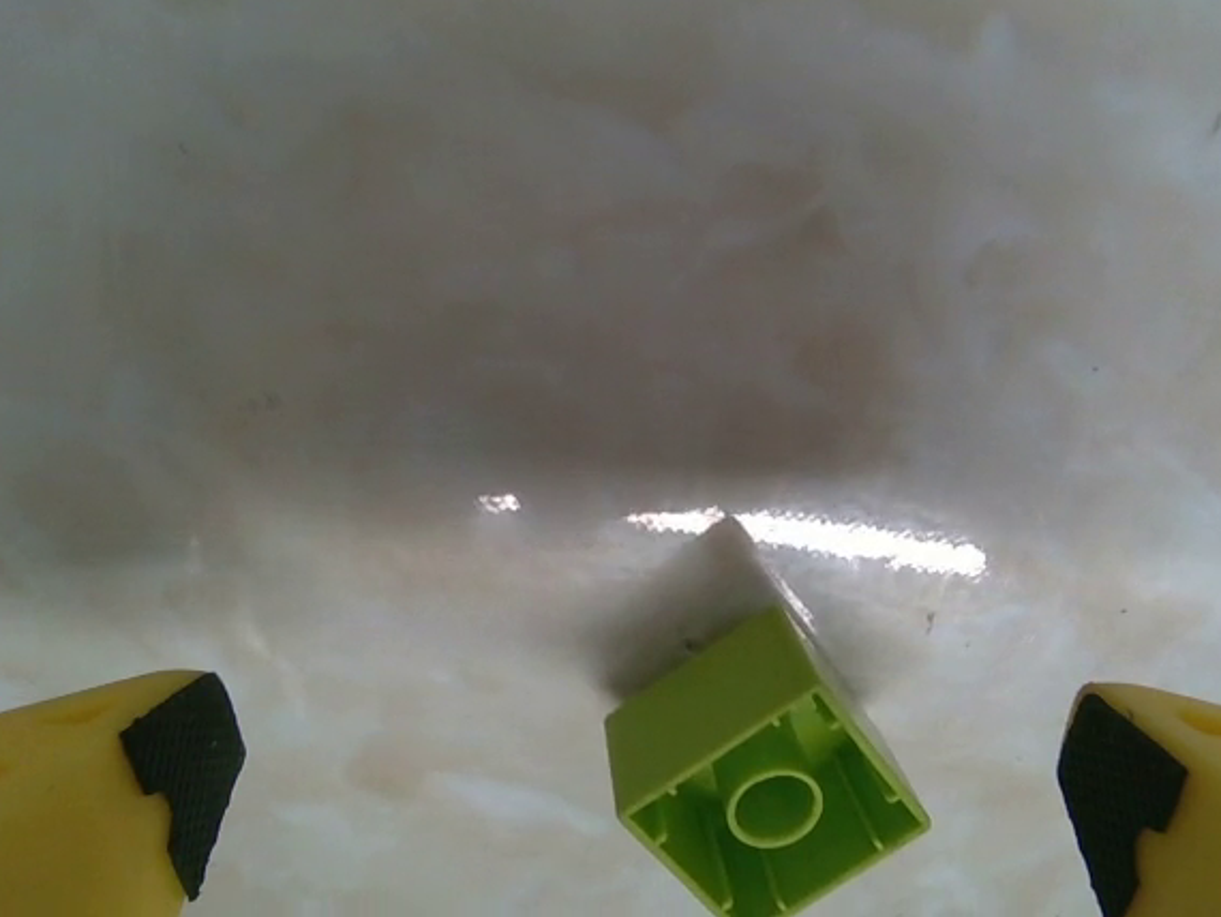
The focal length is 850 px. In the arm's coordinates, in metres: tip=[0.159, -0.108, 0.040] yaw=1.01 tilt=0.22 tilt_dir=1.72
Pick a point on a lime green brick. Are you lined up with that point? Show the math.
Lime green brick: pixel (761, 789)
Spot straight below the gripper: (612, 588)
Offset right in the image ~ 0.019 m
Offset up in the image ~ -0.026 m
Image right, in the arm's axes = (cos(yaw), sin(yaw)) = (cos(1.01), sin(1.01)) = (0.532, 0.847)
Image up, in the arm's axes = (-sin(yaw), cos(yaw)) = (-0.847, 0.532)
Move = offset right * image right + offset up * image up = 0.019 * (0.532, 0.847) + (-0.026) * (-0.847, 0.532) = (0.032, 0.002) m
New position = tip + move = (0.159, -0.108) + (0.032, 0.002) = (0.191, -0.106) m
Length of the move = sqrt(0.032**2 + 0.002**2) = 0.032 m
Lined up (within 0.02 m)? 0.032 >= 0.02, so no
